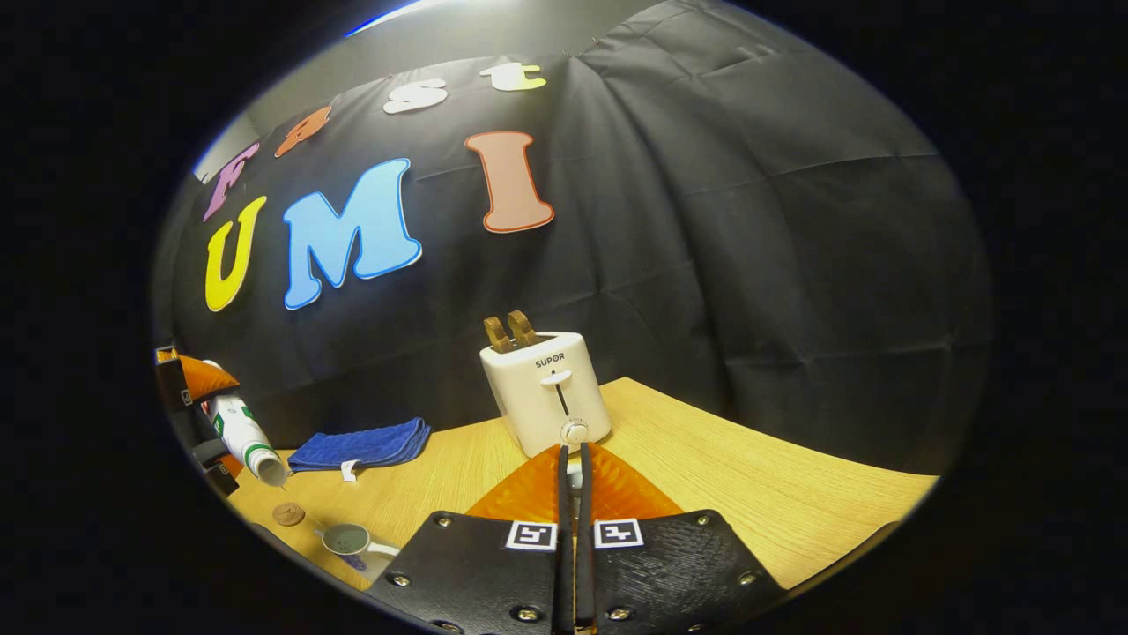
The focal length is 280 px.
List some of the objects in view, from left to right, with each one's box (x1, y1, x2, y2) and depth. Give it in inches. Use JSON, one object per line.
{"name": "orange letter", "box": [465, 131, 554, 233], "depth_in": 21.3}
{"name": "white toaster", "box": [479, 332, 611, 457], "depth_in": 11.7}

